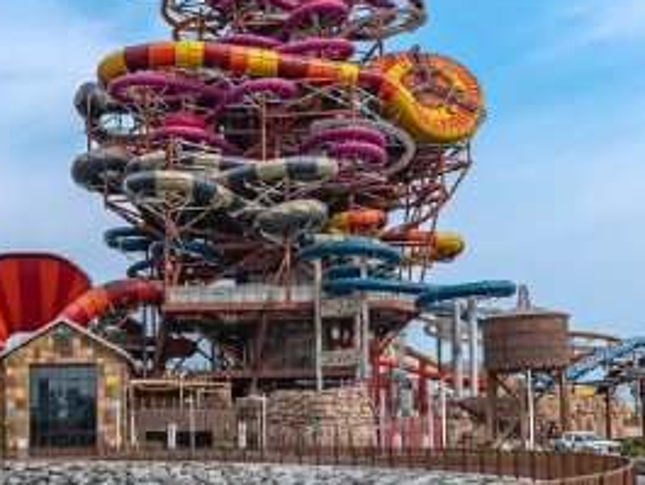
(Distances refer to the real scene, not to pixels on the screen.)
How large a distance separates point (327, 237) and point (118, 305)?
13054mm

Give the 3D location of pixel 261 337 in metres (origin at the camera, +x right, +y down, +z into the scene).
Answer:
(-3.42, 5.29, 58.58)

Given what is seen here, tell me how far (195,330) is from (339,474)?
2746cm

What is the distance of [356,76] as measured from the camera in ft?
221

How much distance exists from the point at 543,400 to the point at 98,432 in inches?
1003

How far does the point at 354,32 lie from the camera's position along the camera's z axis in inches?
3091

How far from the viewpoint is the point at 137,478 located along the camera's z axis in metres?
44.0

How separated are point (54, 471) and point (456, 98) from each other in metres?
40.7

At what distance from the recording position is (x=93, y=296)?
60.7m

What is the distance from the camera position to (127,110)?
6665 cm

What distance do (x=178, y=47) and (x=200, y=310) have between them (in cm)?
1621

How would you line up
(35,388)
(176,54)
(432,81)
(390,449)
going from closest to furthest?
1. (390,449)
2. (35,388)
3. (176,54)
4. (432,81)

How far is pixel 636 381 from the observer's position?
6126 cm

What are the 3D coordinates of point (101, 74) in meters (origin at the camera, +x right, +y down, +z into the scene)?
(-13.62, -10.28, 65.02)

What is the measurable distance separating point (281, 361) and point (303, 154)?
13.2 metres

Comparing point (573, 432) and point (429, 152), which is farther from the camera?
point (429, 152)

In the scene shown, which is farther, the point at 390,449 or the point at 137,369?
the point at 137,369

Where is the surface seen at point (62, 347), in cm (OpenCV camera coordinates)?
(-1326, 531, 5306)

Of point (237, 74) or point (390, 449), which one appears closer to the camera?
point (390, 449)

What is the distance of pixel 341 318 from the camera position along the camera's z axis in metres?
58.3

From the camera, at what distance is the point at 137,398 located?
182ft

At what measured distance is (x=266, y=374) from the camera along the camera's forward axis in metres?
58.1

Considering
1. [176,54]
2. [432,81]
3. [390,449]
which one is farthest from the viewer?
[432,81]
